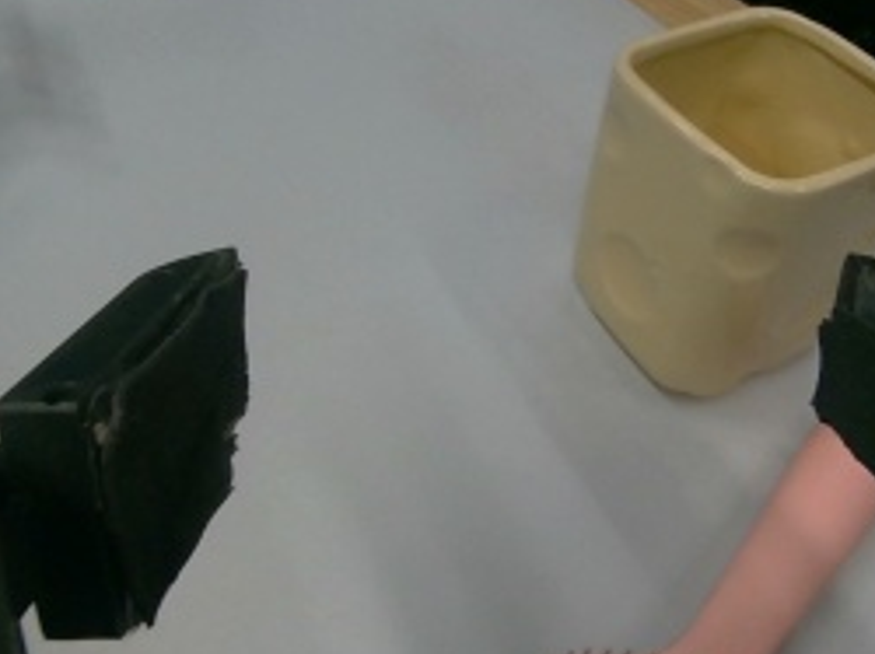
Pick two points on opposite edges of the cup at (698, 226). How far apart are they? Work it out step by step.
Real size ≈ 12.8 cm
Edges: (621, 343), (828, 32)
Size in pixels = √((828 − 621)² + (343 − 32)²) = 374 px
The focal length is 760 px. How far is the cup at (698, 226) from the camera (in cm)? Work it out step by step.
Depth = focal length × real size ÷ size in pixels = 760 × 12.8 ÷ 374 = 26.0 cm
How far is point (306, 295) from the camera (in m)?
0.311
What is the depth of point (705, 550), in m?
0.243
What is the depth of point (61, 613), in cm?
6.7
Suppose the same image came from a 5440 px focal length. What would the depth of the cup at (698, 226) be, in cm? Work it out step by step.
Depth = focal length × real size ÷ size in pixels = 5440 × 12.8 ÷ 374 = 186.2 cm
